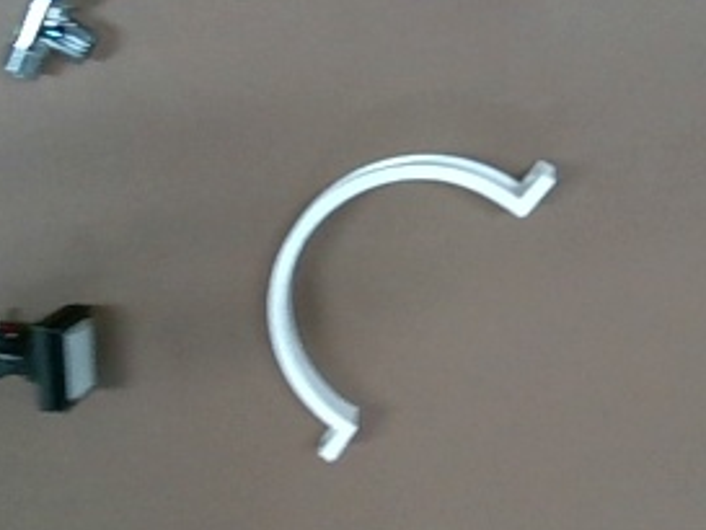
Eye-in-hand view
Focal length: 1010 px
Compute the depth of the white curved strip at <285, 296> in camera coordinates. Answer in cm. A rough figure will do. Don't use digits. Fifty-three centimetres.
how far away is the spot at <259, 65> from the camera in this shot
Answer in cm. A rough figure will do. Don't use digits. Fifty centimetres.
Could you work out the distance between the spot at <259, 65> and the white curved strip at <285, 296>? Answer in cm. A rough figure will do. Don't use digits. Twelve centimetres.
Depth to the spot at <619, 505>, please. Answer in cm. A rough figure will do. Don't use digits. Fifty-seven centimetres.
If I'm looking through this camera, how far away is the spot at <60, 298>? Answer in cm. A rough figure will do. Don't use digits. Fifty-five centimetres.
What's the distance from my viewpoint to the spot at <603, 368>? Answer in cm. A rough figure will do. Don't use digits. Fifty-five centimetres.
Give me the range from the camera to the spot at <389, 293>. Answer in cm. A rough figure will do. Don't use digits. Fifty-four centimetres.
